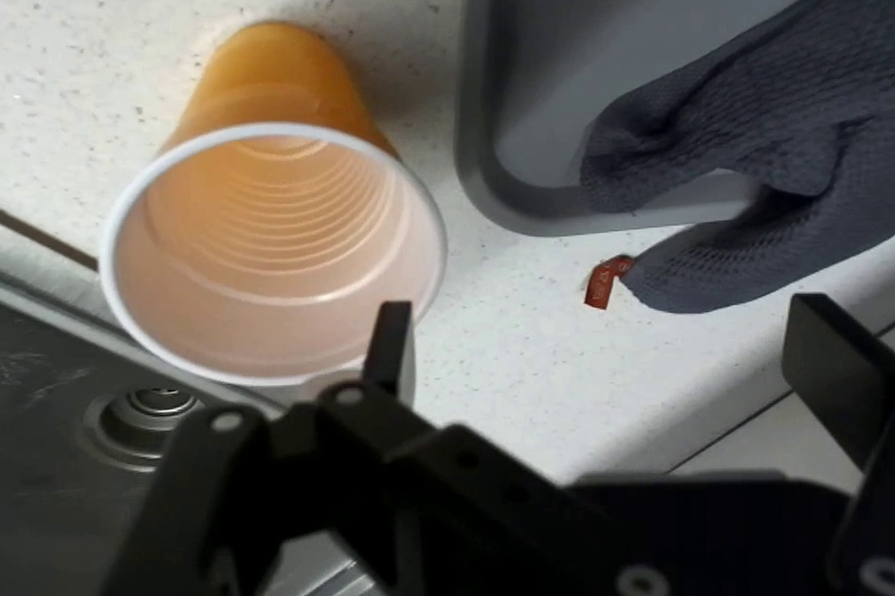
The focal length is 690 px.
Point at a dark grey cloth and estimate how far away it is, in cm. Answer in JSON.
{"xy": [814, 113], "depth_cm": 27.2}
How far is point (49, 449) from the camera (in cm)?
55.9
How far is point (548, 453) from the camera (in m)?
0.49
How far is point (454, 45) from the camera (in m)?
0.29
